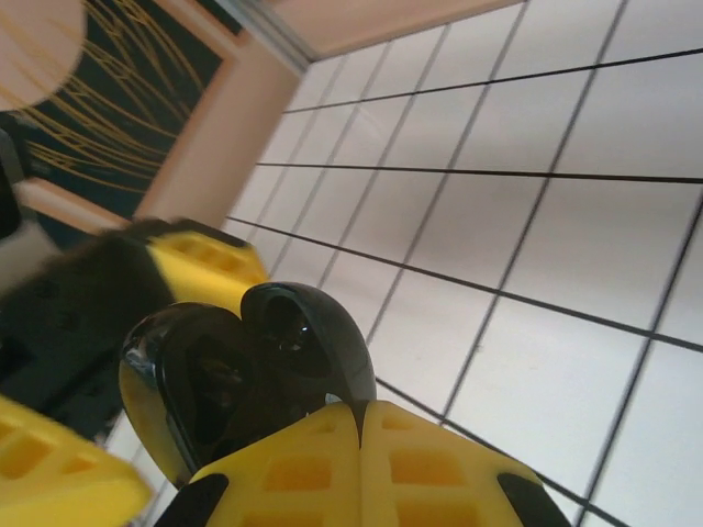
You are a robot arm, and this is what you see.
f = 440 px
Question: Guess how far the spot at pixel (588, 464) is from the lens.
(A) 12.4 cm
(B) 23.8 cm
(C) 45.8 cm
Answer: B

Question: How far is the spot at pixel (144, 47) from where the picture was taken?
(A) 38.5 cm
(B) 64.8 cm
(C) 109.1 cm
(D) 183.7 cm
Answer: B

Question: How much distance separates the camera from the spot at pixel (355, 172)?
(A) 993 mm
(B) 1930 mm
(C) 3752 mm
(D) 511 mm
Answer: D

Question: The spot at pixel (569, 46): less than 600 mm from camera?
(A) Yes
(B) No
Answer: A

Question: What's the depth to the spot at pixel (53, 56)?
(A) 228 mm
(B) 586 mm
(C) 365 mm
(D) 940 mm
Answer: B

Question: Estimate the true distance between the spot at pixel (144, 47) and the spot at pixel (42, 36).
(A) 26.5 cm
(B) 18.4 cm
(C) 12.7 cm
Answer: C

